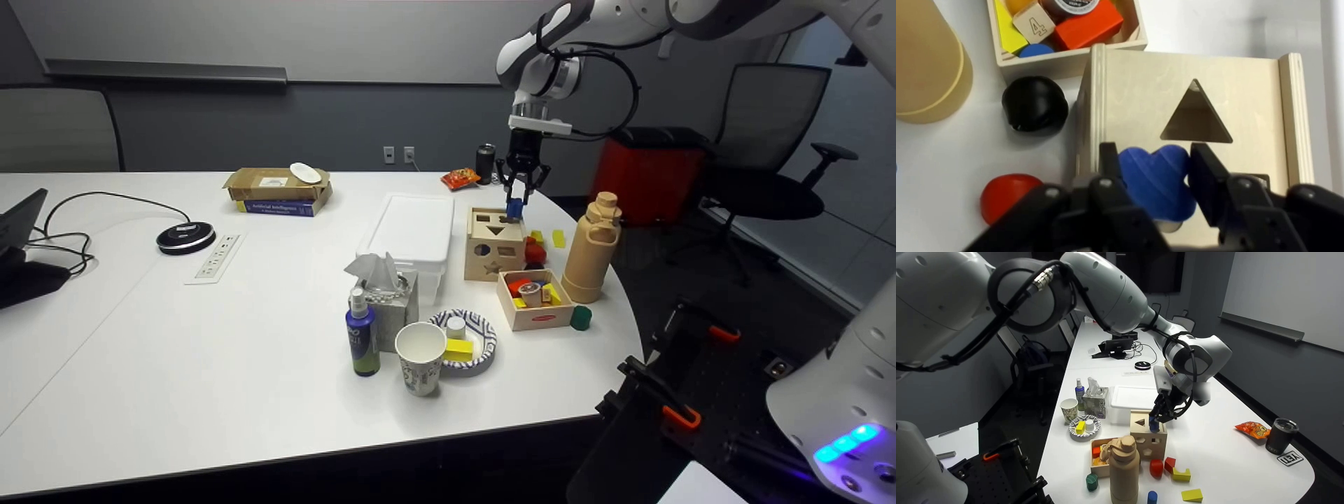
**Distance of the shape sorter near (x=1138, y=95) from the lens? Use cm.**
23.3cm

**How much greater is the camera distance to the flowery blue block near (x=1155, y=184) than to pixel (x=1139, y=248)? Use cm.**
8.1cm

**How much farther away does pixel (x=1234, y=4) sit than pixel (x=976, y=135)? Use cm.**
8.2cm

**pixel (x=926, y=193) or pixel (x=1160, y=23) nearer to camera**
Pixel (x=926, y=193)

